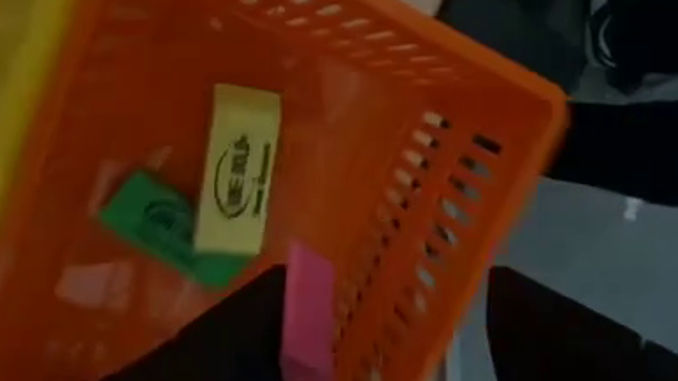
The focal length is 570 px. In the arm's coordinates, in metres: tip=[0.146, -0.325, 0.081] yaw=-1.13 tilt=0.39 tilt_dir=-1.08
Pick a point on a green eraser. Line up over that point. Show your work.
Green eraser: at (158, 223)
Where the gripper would land: (272, 173)
Gap right in the image: about -0.037 m
Gap up in the image: about -0.011 m
Image right, in the arm's axes = (cos(yaw), sin(yaw)) = (cos(-1.13), sin(-1.13)) = (0.427, -0.904)
Image up, in the arm's axes = (-sin(yaw), cos(yaw)) = (0.904, 0.427)
Move = gap right * image right + gap up * image up = -0.037 * (0.427, -0.904) + (-0.011) * (0.904, 0.427) = (-0.026, 0.029) m
Goal = tip + move = (0.146, -0.325) + (-0.026, 0.029) = (0.120, -0.296) m
Distance to move = sqrt((-0.026)^2 + 0.029^2) = 0.039 m
Already lined up (within 0.02 m)? 0.039 >= 0.02, so no
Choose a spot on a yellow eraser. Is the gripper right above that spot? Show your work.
Yellow eraser: at (234, 169)
Where the gripper would land: (272, 173)
Gap right in the image: about -0.015 m
Gap up in the image: about 0.006 m
Image right, in the arm's axes = (cos(yaw), sin(yaw)) = (cos(-1.13), sin(-1.13)) = (0.427, -0.904)
Image up, in the arm's axes = (-sin(yaw), cos(yaw)) = (0.904, 0.427)
Move = gap right * image right + gap up * image up = -0.015 * (0.427, -0.904) + 0.006 * (0.904, 0.427) = (-0.001, 0.016) m
Goal = tip + move = (0.146, -0.325) + (-0.001, 0.016) = (0.145, -0.309) m
Distance to move = sqrt((-0.001)^2 + 0.016^2) = 0.016 m
Lined up (within 0.02 m)? 0.016 < 0.02, so yes
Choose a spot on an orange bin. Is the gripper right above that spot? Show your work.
Orange bin: at (183, 104)
Where the gripper would land: (272, 173)
Gap right in the image: about -0.026 m
Gap up in the image: about 0.024 m
Image right, in the arm's axes = (cos(yaw), sin(yaw)) = (cos(-1.13), sin(-1.13)) = (0.427, -0.904)
Image up, in the arm's axes = (-sin(yaw), cos(yaw)) = (0.904, 0.427)
Move = gap right * image right + gap up * image up = -0.026 * (0.427, -0.904) + 0.024 * (0.904, 0.427) = (0.011, 0.034) m
Goal = tip + move = (0.146, -0.325) + (0.011, 0.034) = (0.157, -0.291) m
Distance to move = sqrt(0.011^2 + 0.034^2) = 0.036 m
Lined up (within 0.02 m)? 0.036 >= 0.02, so no
